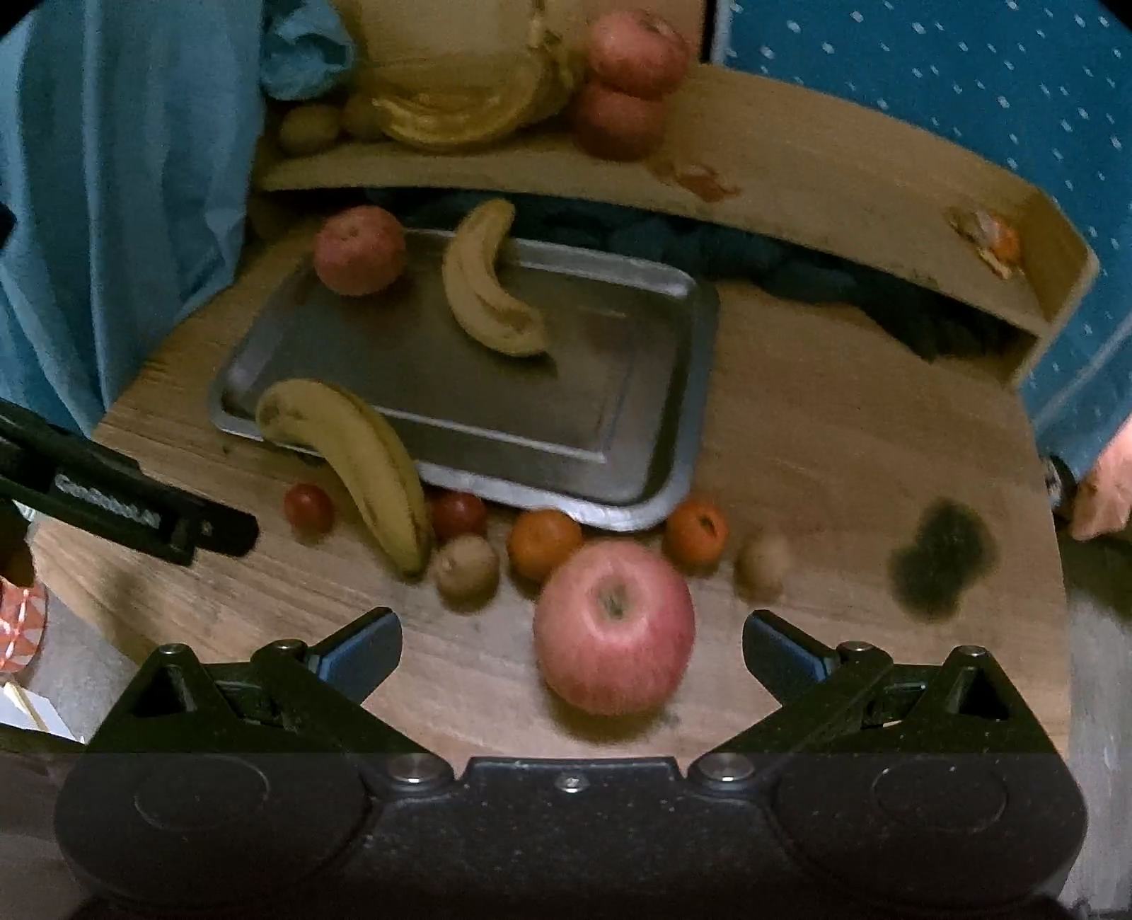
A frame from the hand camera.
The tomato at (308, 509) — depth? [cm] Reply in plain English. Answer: Its depth is about 24.1 cm.
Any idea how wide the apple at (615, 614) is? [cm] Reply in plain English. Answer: Around 5.9 cm, I'd say.
